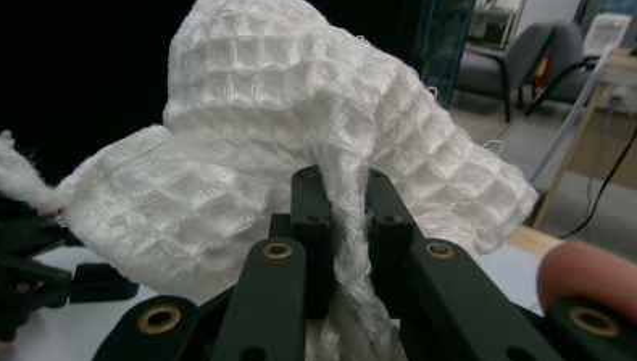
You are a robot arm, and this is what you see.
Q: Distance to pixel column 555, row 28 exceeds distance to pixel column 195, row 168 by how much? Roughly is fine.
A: Close to 2546 millimetres.
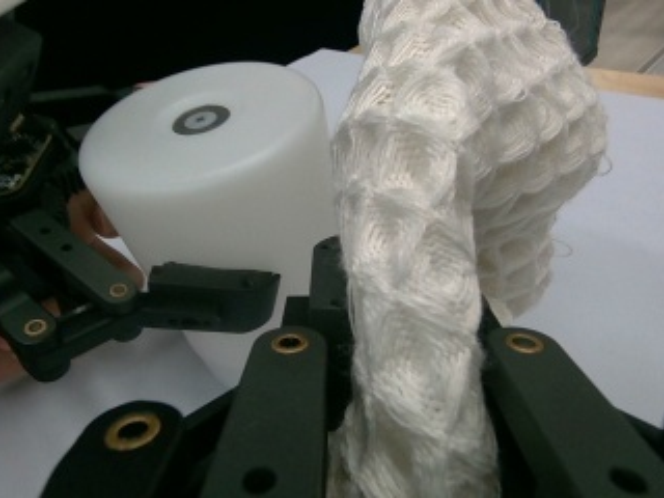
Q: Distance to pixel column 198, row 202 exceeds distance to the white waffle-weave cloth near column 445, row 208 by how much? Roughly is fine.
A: Close to 66 millimetres.
